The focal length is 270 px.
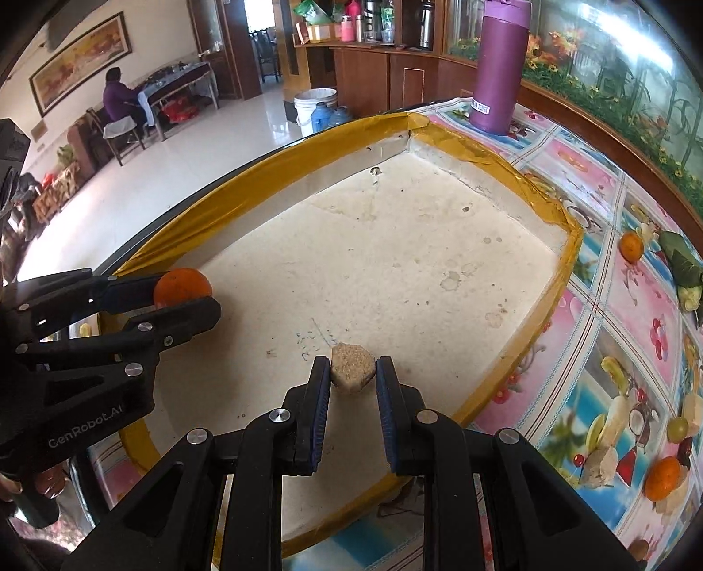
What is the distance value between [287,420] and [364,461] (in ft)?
0.201

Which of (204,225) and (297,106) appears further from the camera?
(297,106)

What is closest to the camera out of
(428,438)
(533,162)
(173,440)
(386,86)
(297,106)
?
(428,438)

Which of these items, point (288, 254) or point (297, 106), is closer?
point (288, 254)

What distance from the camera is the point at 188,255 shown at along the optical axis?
16.6 centimetres

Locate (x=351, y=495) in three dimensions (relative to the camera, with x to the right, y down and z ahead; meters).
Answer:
(0.000, 0.098, 0.100)

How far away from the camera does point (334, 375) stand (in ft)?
0.375

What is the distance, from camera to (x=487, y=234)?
18.2 cm

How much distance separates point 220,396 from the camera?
128mm

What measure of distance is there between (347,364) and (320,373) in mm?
18

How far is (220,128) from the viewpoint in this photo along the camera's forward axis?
2197 millimetres

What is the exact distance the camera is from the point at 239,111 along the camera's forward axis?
243.5 cm

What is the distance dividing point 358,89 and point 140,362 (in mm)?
1596

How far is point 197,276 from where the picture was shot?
0.133 metres

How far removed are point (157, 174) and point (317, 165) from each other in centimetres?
250.4

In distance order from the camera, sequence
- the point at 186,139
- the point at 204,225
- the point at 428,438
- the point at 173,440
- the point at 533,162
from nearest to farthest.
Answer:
the point at 428,438 < the point at 173,440 < the point at 204,225 < the point at 533,162 < the point at 186,139

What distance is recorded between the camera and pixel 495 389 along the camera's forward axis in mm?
91

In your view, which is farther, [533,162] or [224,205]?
[533,162]

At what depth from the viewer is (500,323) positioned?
0.144m

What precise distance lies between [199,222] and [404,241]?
0.141 meters

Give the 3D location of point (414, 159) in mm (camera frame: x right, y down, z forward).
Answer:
(58, -117, 228)

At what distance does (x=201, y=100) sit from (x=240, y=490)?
14.074ft

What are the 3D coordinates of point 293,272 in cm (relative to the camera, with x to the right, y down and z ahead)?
(-3.7, -0.9, 17.2)
